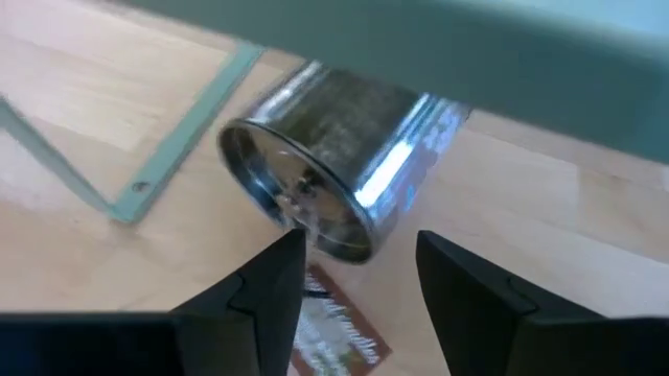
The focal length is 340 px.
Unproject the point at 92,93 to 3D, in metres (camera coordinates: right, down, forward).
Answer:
(-0.145, -0.056, 0.203)

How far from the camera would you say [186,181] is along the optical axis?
0.176 metres

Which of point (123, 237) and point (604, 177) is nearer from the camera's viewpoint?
point (123, 237)

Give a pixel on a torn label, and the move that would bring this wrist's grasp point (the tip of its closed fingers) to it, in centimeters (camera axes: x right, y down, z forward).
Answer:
[335, 329], offset (-1.0, 4.2, 3.4)

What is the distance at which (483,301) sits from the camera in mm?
68

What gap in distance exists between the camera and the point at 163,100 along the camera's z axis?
0.203 m

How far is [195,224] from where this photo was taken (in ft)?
0.539

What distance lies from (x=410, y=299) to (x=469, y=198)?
0.213 feet

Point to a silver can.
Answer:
(335,157)

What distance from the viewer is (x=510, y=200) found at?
182mm

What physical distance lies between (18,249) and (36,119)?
0.263ft

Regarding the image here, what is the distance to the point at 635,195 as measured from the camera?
0.616 feet

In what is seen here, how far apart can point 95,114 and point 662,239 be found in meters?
0.316

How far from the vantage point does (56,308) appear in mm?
141

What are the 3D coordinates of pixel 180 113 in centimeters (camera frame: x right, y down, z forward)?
(-9.0, -4.3, 19.9)

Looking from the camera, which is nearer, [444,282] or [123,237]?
[444,282]

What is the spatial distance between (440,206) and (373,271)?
51mm

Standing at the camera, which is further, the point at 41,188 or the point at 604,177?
the point at 604,177

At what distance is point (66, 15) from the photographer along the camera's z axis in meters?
0.239
